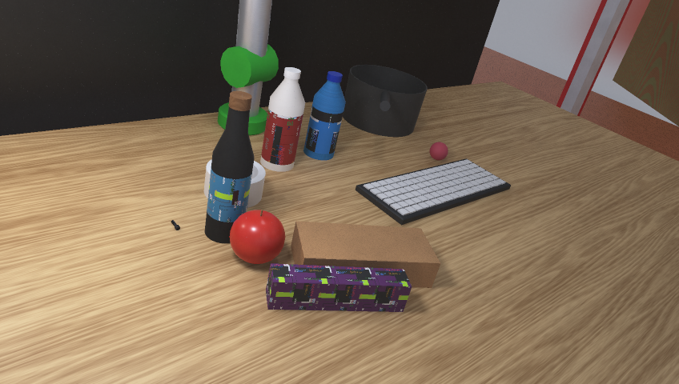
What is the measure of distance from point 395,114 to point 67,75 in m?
0.722

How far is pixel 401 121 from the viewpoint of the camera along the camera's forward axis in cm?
131.4

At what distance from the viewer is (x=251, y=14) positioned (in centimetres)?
105.9

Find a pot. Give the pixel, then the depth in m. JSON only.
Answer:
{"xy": [368, 100], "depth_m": 1.288}

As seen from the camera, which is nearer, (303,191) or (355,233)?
(355,233)

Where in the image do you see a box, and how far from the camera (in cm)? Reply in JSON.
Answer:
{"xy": [336, 288], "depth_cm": 72.4}

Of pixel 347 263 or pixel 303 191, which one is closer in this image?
pixel 347 263

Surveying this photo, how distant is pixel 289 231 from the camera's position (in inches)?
34.96

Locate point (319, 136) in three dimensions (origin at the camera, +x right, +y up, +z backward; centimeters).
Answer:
(-4.1, 11.5, -111.1)

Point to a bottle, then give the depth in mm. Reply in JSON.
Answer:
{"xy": [325, 119], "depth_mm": 1092}

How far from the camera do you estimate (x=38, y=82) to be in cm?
107.5

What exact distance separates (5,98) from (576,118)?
1627 mm

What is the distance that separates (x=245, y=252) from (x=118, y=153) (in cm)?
39.0

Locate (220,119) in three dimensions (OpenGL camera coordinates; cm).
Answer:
(-25.7, 15.7, -116.5)

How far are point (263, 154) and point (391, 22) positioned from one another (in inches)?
31.95

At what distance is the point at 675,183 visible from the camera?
1.461 meters

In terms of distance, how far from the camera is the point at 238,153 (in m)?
0.756

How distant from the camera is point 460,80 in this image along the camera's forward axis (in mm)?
2070

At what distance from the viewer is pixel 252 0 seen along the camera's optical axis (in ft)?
3.432

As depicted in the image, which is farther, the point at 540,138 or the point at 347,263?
the point at 540,138
